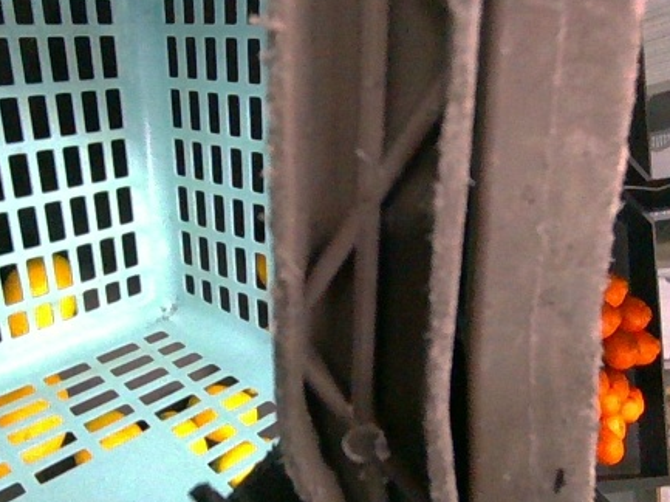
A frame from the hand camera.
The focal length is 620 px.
| depth of point (240, 143) | 12.0in. |
| depth of point (291, 285) | 3.1in. |
| depth of point (200, 152) | 13.3in. |
